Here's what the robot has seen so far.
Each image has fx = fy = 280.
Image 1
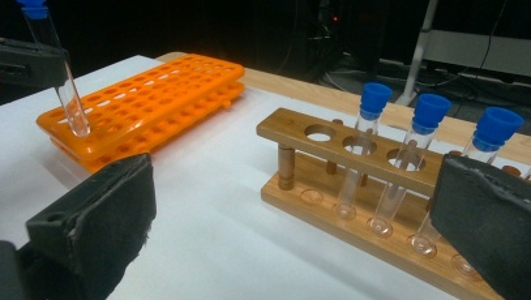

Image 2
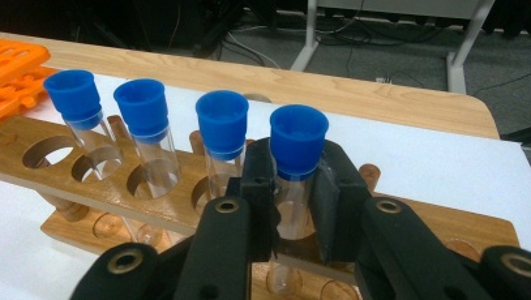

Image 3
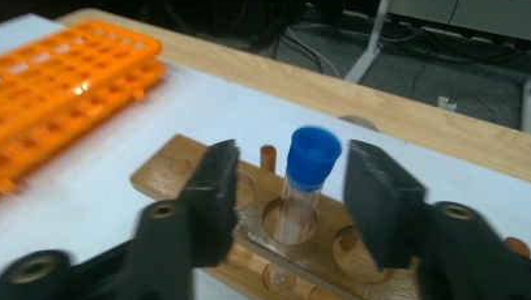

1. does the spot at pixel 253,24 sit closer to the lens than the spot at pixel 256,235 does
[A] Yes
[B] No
B
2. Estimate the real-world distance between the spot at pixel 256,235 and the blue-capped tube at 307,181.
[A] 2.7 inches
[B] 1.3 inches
B
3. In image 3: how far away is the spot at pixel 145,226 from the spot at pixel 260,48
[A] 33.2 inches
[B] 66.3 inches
B
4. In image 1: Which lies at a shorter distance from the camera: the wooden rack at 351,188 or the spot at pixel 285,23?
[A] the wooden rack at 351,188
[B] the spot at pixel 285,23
A
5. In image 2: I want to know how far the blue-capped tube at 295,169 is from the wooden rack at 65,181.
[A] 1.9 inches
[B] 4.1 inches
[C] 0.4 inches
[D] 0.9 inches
B
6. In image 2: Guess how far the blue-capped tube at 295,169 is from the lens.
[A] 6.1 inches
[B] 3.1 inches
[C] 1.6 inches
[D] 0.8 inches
B
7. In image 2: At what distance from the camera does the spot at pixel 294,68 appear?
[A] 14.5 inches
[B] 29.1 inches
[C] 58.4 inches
C
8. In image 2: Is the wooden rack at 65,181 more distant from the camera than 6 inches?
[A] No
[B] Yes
A
